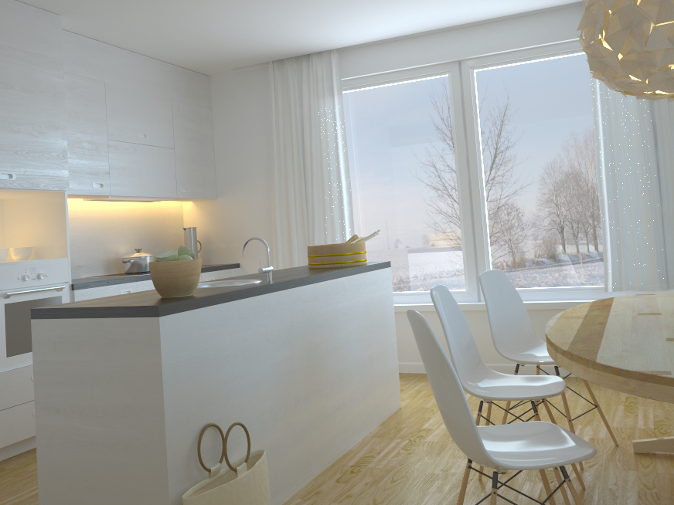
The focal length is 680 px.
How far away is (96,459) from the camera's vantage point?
2.48m

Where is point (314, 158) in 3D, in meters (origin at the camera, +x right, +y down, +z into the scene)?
(-0.19, -0.80, 5.75)

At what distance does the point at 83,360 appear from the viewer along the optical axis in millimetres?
2489

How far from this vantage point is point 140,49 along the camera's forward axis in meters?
5.23

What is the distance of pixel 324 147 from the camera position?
5.72 meters

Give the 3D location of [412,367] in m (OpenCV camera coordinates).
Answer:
(0.60, 0.92, 5.59)

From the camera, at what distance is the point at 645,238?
15.6 ft

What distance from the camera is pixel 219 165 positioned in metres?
6.24

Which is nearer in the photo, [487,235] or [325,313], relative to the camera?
[325,313]

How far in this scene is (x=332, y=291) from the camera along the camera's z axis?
3666 millimetres

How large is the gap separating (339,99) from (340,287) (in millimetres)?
2437

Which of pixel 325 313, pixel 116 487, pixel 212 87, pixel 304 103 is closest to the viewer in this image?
pixel 116 487

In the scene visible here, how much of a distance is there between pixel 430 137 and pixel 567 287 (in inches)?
62.0

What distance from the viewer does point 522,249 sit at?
5.29 meters

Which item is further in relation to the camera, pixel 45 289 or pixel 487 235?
pixel 487 235

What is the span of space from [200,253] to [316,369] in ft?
10.5

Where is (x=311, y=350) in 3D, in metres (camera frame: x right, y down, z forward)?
(-0.12, 0.48, 3.40)

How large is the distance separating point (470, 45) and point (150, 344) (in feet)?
12.7

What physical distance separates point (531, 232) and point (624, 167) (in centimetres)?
83

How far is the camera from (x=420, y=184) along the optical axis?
18.3 feet

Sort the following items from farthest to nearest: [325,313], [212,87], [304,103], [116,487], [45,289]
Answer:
[212,87], [304,103], [45,289], [325,313], [116,487]

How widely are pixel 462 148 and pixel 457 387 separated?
369 centimetres

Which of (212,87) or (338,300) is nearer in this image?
(338,300)
